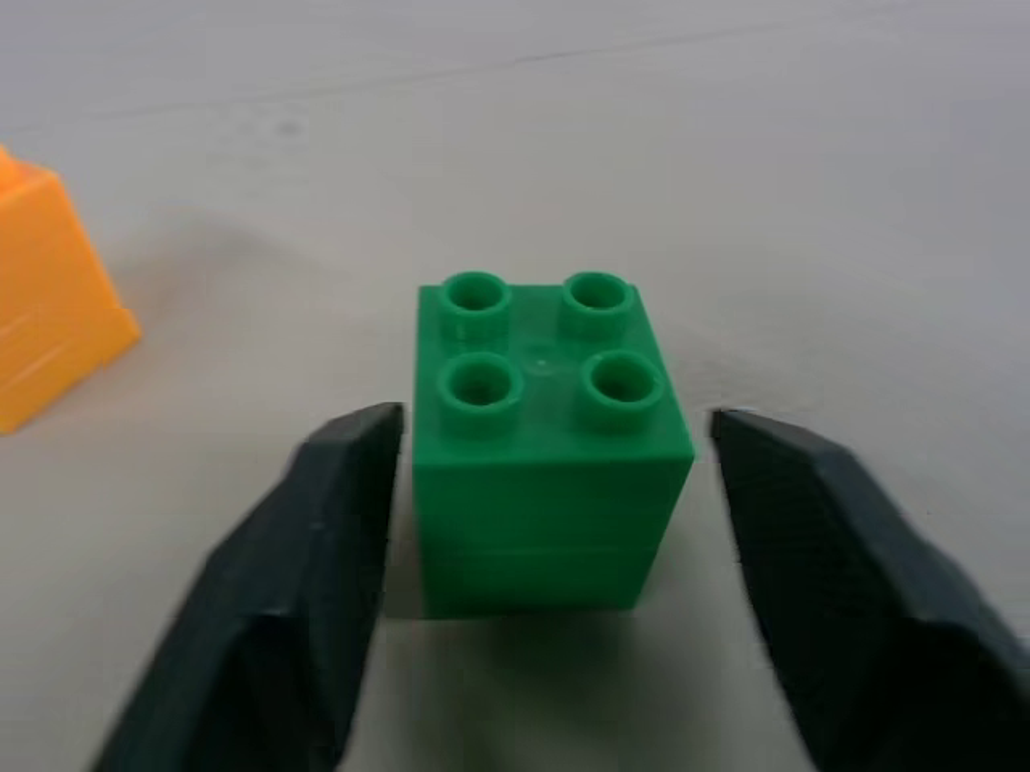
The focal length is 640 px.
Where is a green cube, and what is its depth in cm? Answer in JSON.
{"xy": [556, 451], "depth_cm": 7.5}
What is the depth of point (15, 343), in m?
0.115
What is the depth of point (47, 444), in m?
0.122
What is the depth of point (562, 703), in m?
0.090
